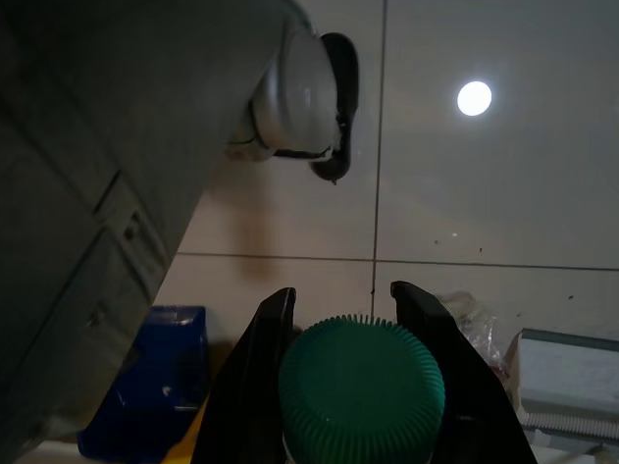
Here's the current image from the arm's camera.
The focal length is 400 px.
[INFO] sensor-to-pixel (599, 246) distance: 0.55m.
[INFO] distance from camera to the green ribbed cap at pixel (362, 380): 0.07m.
[INFO] the tiled floor at pixel (489, 193) distance from viewpoint: 0.56m.
